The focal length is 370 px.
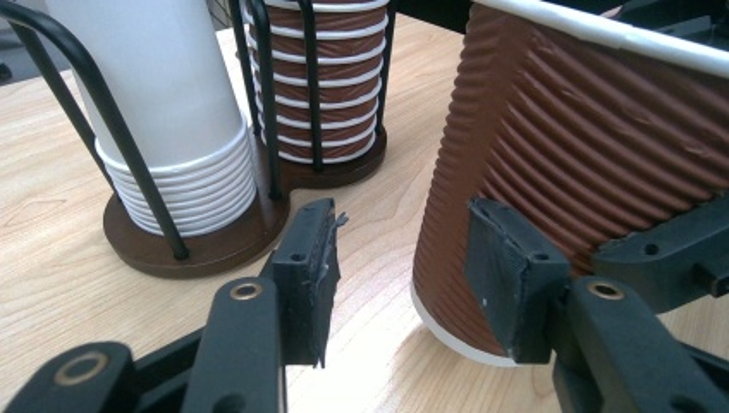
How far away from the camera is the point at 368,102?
9.69 inches

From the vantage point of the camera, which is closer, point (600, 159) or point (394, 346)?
point (600, 159)

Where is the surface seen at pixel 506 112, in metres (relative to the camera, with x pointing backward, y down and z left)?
(-0.091, -0.023, -0.034)

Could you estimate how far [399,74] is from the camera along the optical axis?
15.77 inches

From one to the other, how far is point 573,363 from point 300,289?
0.172 feet

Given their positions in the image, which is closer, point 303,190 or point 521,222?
point 521,222

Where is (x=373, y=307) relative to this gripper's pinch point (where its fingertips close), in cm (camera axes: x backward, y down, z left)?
(-8.5, 4.6, 0.5)

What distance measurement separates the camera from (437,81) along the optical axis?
0.40 m

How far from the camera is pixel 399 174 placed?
27.9cm

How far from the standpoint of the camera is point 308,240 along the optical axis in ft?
0.26

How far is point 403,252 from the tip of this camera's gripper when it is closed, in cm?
11.5

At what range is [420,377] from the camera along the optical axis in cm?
17.3

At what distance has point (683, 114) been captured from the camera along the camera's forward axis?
0.08 m

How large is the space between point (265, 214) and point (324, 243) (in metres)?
0.15

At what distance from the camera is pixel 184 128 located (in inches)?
6.69

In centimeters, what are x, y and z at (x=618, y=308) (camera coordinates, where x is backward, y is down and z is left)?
(-6.1, 1.7, -4.2)

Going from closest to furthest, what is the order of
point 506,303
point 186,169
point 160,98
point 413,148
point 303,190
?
point 506,303 < point 160,98 < point 186,169 < point 303,190 < point 413,148

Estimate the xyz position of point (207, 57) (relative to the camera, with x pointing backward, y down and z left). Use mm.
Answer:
(-167, -67, 71)

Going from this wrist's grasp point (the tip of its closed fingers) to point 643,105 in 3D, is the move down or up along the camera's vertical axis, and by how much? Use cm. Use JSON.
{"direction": "up", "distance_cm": 2.9}

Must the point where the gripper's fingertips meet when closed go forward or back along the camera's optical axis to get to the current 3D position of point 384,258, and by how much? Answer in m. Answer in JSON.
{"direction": "forward", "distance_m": 0.108}

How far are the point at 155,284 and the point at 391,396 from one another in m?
0.13

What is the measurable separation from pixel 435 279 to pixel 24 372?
182 millimetres

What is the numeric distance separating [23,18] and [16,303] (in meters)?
0.14

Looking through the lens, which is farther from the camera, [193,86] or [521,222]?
[193,86]

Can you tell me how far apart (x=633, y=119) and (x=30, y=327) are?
24.9 cm

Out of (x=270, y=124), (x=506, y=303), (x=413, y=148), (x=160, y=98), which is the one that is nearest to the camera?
(x=506, y=303)

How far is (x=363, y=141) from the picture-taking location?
0.27m
